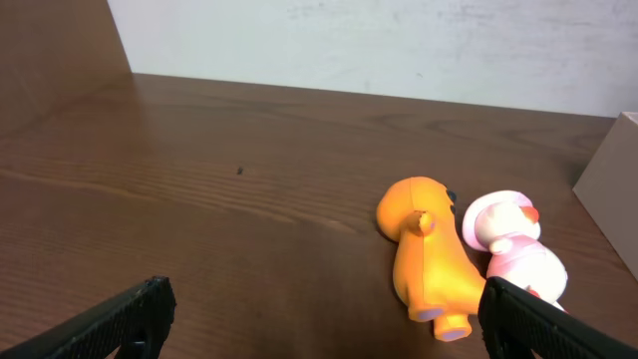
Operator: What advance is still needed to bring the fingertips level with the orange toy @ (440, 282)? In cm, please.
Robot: 9.8 centimetres from the fingertips.
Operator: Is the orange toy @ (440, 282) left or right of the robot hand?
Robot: Right!
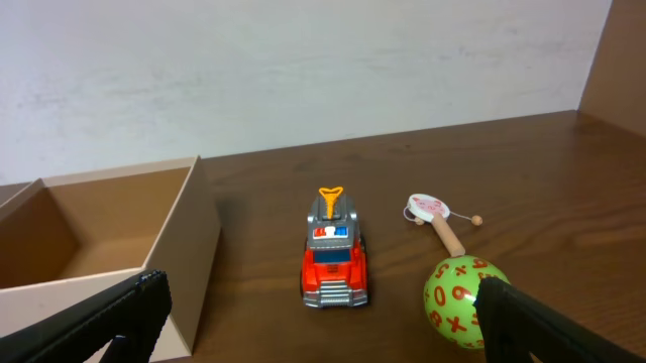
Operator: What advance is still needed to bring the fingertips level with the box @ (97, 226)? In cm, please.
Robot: 27.4 centimetres from the fingertips.
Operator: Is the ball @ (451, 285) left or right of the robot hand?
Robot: Right!
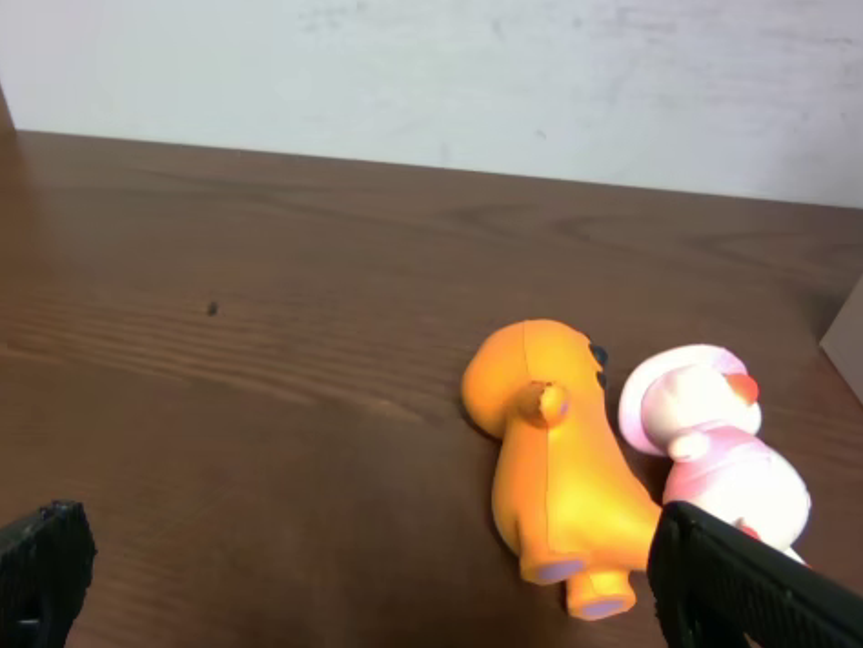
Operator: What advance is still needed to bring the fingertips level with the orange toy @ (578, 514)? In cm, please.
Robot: 9.8 centimetres from the fingertips.
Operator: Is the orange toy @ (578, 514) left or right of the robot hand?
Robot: Right!
